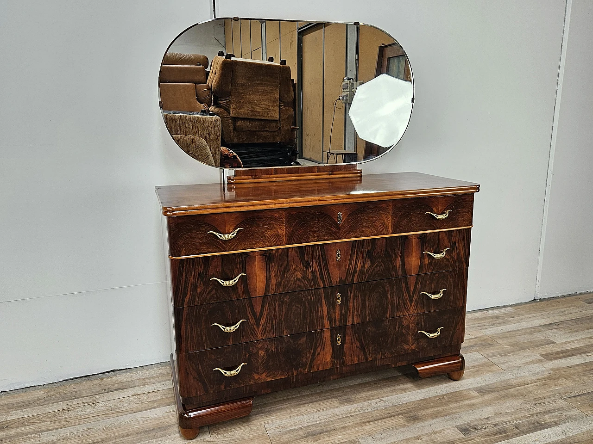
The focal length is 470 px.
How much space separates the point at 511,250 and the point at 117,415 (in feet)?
7.16

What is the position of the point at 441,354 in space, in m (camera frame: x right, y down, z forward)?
(0.62, 0.57, 2.01)

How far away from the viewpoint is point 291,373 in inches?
68.9

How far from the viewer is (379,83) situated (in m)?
2.04

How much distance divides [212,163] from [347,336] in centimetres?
86

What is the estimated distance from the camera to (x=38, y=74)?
1.79 metres

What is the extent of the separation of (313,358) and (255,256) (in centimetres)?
47

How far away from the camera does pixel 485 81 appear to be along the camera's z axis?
241 centimetres

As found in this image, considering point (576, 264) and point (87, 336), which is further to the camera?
point (576, 264)

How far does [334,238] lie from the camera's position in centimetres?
169

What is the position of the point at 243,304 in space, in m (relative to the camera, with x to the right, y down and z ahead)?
(-0.18, 0.29, 1.63)

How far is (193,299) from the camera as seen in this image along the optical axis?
1569 millimetres

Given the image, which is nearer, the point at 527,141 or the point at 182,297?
the point at 182,297

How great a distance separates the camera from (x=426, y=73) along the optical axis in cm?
229

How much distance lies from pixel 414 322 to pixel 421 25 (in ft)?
4.55

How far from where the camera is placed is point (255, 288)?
164 cm

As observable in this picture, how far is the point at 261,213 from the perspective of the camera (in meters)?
1.58

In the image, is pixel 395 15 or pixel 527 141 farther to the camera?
pixel 527 141

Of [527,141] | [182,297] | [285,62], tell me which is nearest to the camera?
[182,297]

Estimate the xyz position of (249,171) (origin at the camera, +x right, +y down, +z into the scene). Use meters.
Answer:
(-0.19, -0.20, 1.88)

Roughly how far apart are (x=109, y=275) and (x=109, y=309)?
157 millimetres

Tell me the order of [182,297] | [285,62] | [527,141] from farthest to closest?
1. [527,141]
2. [285,62]
3. [182,297]

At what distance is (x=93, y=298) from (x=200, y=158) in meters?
0.78
